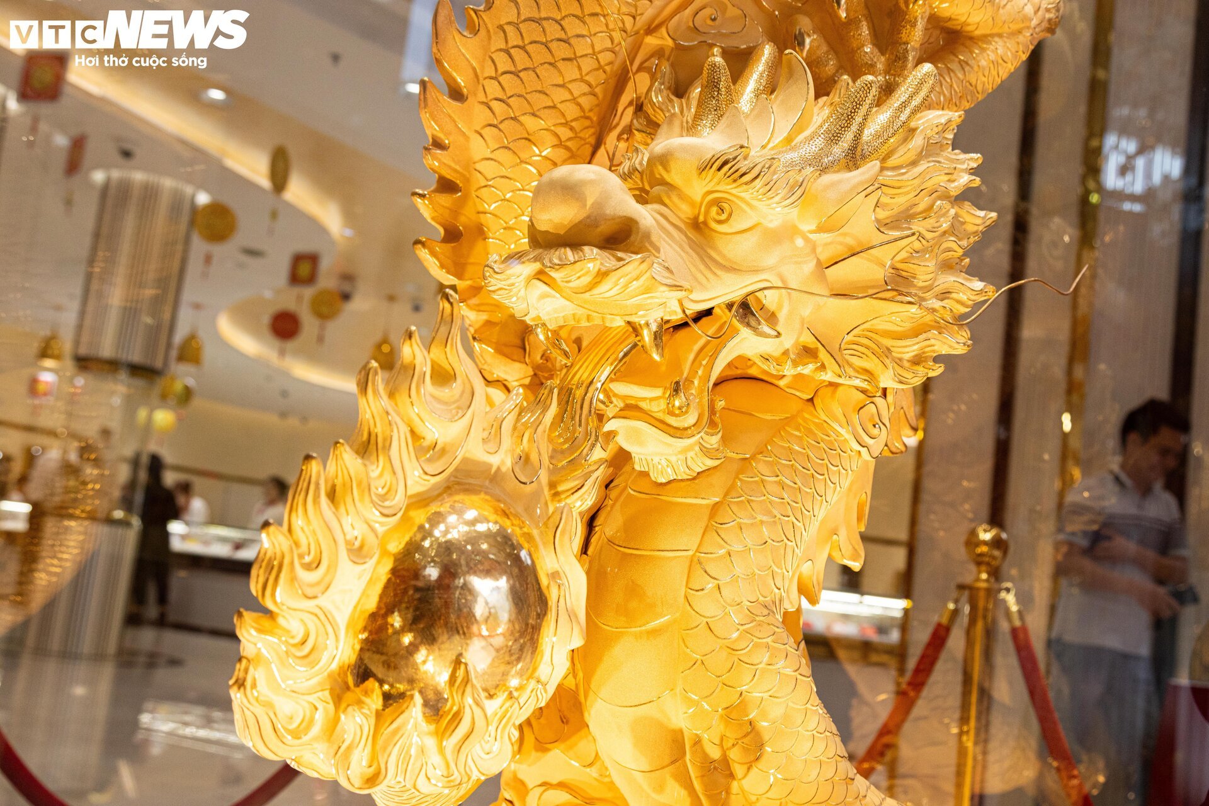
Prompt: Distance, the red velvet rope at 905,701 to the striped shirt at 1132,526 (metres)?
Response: 1.56 meters or so.

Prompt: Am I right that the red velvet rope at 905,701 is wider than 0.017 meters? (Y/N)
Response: Y.

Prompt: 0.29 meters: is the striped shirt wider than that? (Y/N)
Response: Y.

